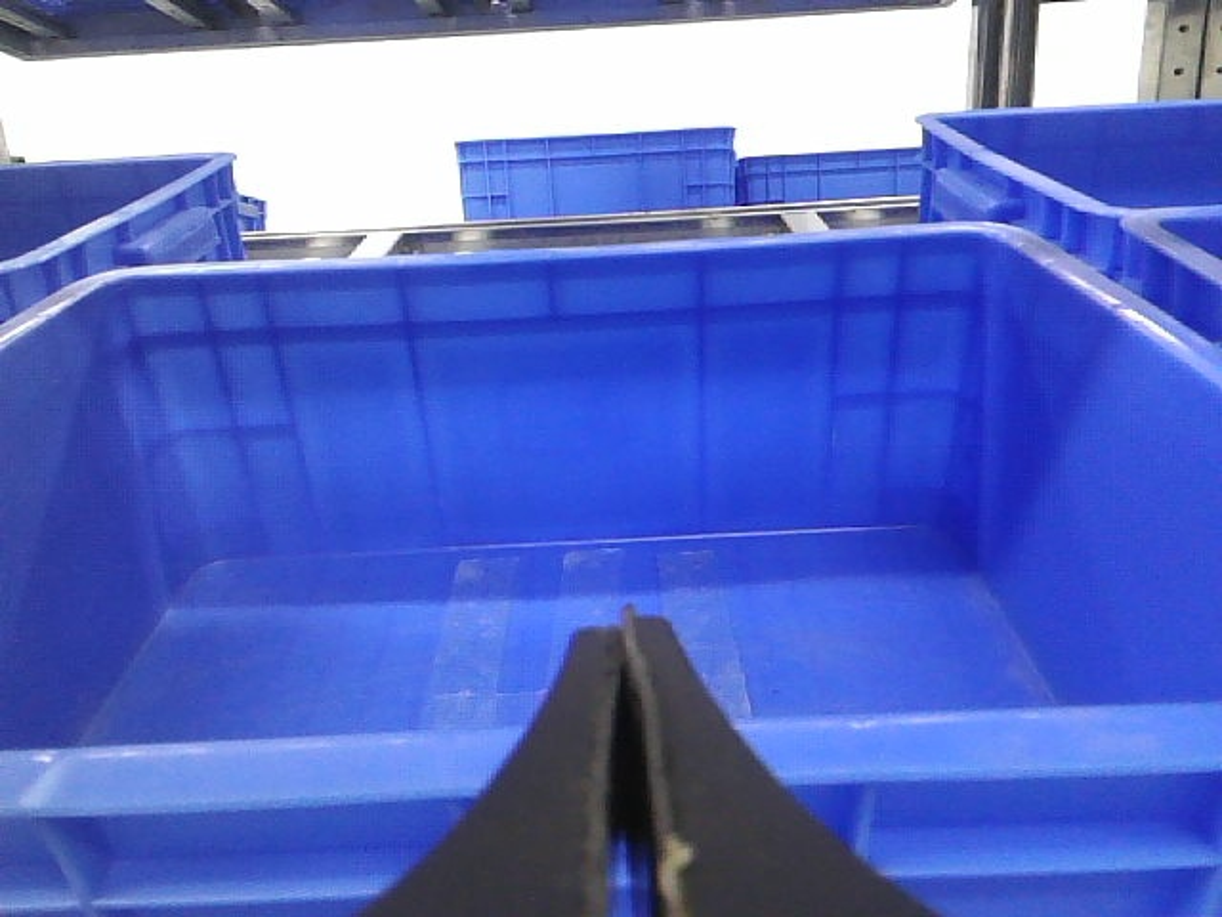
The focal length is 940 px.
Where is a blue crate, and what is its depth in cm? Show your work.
Position in the image: (659, 170)
Endpoints: (461, 181), (733, 166)
Size in pixels = sqrt((733 - 461)^2 + (181 - 166)^2) = 272 px
Real size: about 43.1 cm
Depth = focal length * real size / size in pixels = 940 * 43.1 / 272 = 148.9 cm
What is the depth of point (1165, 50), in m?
1.251
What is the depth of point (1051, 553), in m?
0.389
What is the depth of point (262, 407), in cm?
46.7
